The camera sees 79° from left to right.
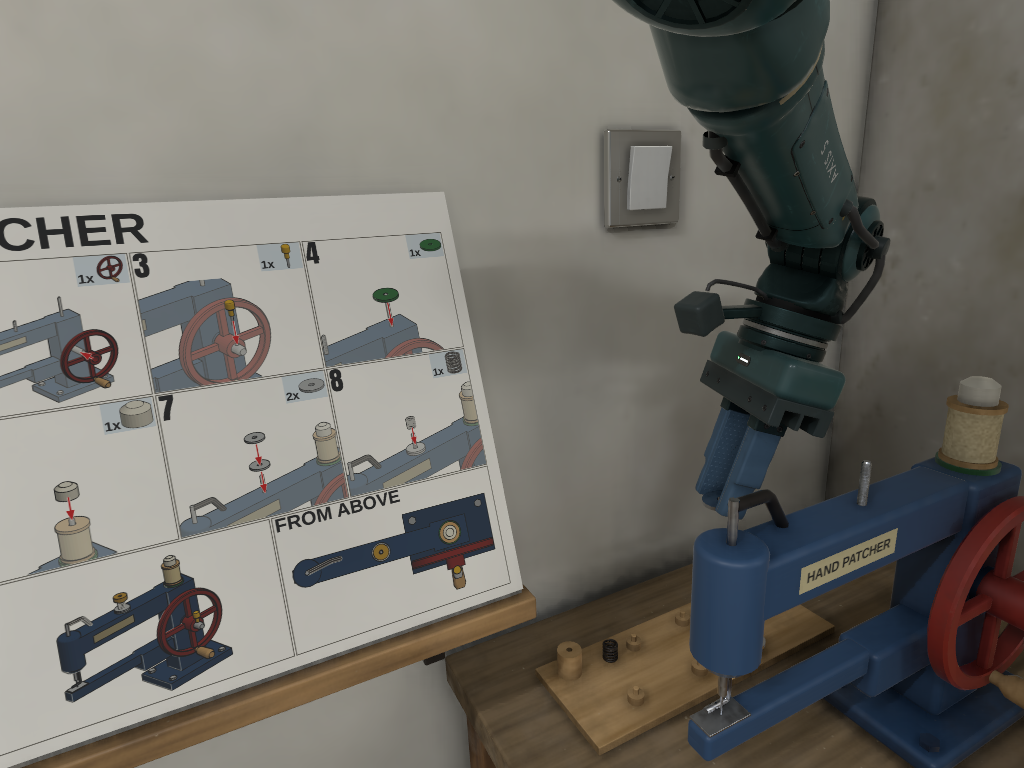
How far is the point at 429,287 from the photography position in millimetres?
451

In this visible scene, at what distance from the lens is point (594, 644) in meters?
0.594

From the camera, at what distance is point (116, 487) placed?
1.177ft

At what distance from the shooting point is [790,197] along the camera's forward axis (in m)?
0.358

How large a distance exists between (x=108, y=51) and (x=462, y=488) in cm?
36.3

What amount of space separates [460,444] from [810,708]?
0.373m

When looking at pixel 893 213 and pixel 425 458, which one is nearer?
pixel 425 458

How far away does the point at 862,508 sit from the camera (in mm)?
406

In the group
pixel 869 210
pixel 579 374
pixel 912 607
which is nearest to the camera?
pixel 869 210

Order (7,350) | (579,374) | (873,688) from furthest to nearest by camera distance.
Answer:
(579,374) > (873,688) > (7,350)

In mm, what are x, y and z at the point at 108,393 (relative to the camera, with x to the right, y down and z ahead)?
(-235, 6, 362)

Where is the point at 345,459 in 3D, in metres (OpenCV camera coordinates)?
(-0.111, 0.050, 0.414)

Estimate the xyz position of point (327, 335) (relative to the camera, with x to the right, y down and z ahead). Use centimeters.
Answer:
(-12.4, -3.3, 41.8)

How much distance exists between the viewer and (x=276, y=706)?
37.9 centimetres

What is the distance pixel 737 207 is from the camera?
0.657m

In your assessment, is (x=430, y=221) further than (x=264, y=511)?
Yes

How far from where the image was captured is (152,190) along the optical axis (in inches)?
16.48

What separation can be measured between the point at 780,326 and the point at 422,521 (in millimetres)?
288

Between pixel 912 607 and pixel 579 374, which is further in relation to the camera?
pixel 579 374

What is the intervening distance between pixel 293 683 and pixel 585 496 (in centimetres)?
35.2

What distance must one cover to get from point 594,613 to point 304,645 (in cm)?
34.7

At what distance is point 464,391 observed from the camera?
1.488ft

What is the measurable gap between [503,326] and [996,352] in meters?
0.506
